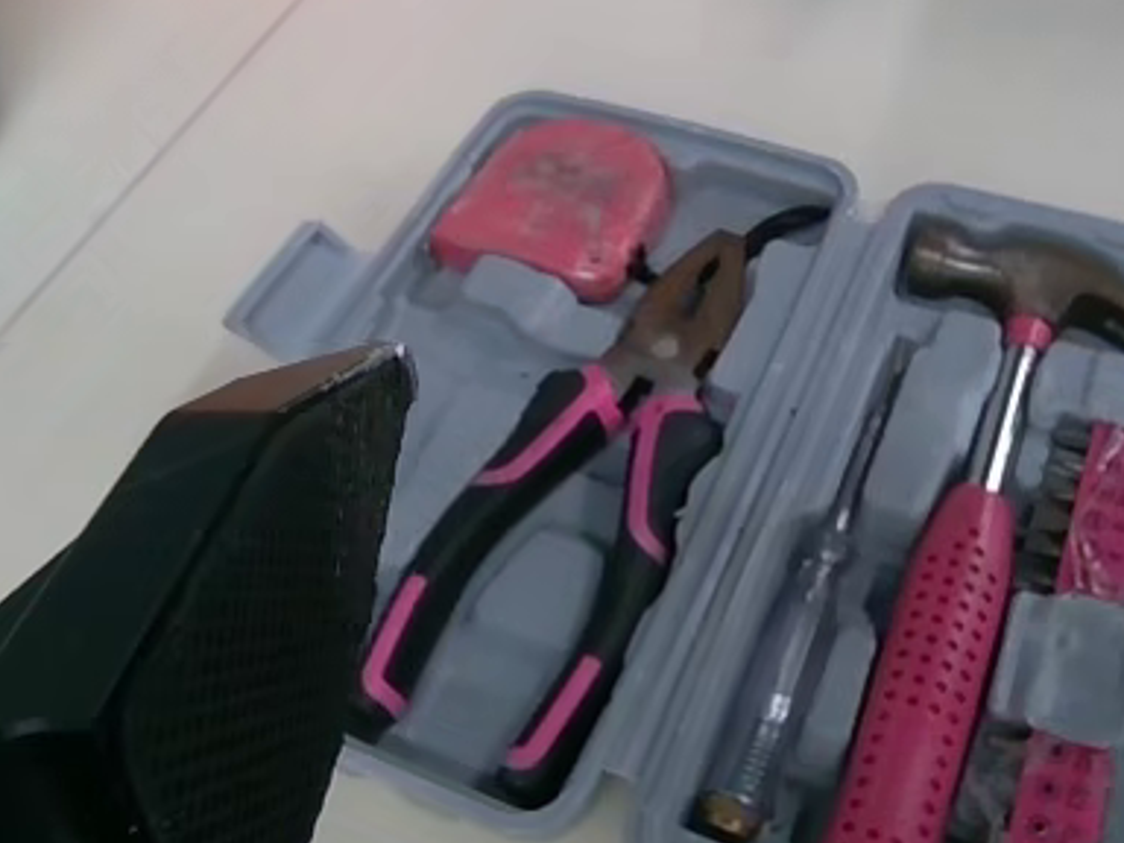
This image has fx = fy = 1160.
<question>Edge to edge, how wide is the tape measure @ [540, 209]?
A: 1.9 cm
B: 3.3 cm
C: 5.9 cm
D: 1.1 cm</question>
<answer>C</answer>
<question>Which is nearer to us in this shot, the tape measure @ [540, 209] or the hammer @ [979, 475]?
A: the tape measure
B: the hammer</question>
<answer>B</answer>
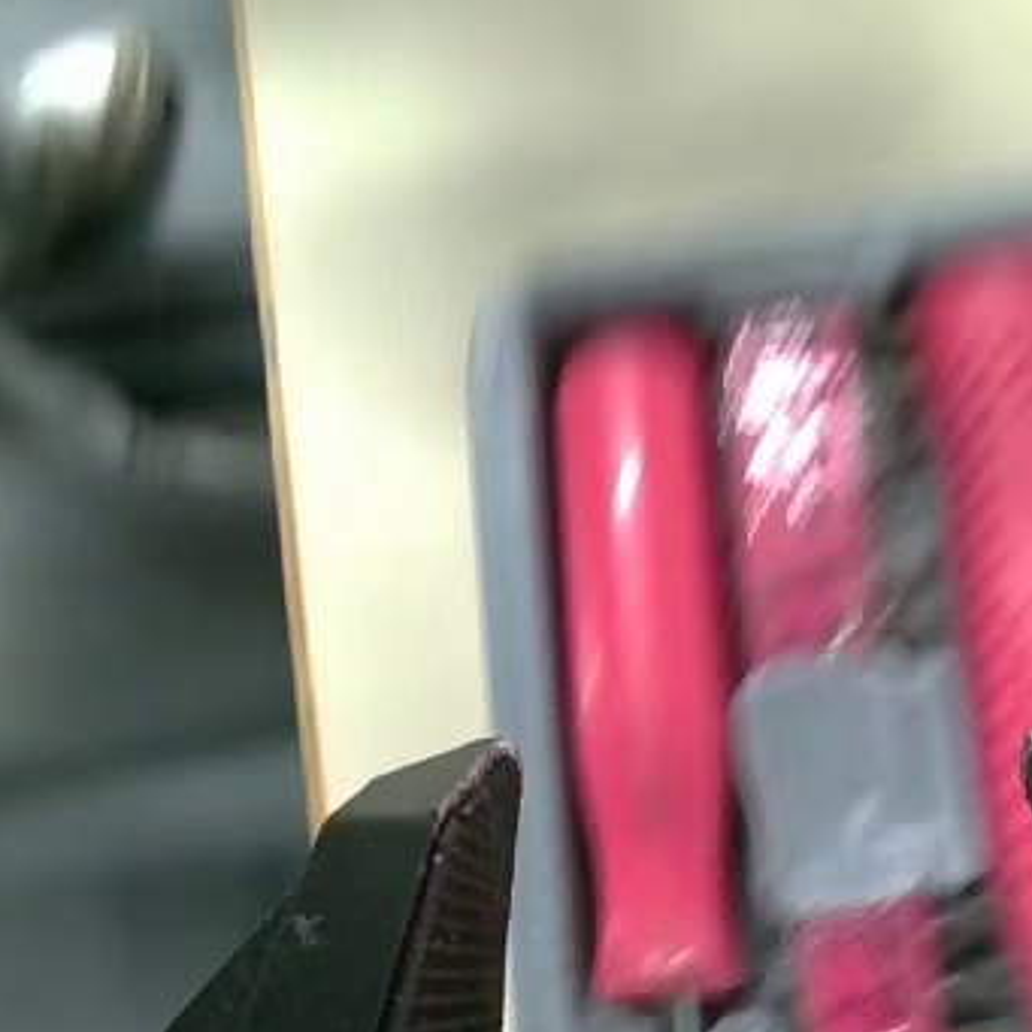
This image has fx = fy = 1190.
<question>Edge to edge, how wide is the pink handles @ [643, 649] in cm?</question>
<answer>2.3 cm</answer>
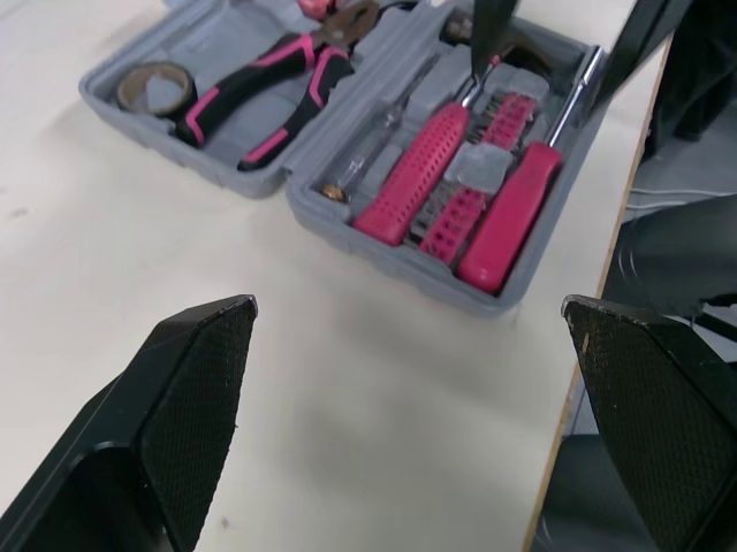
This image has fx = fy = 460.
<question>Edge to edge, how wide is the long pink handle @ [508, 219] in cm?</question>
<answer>2.1 cm</answer>
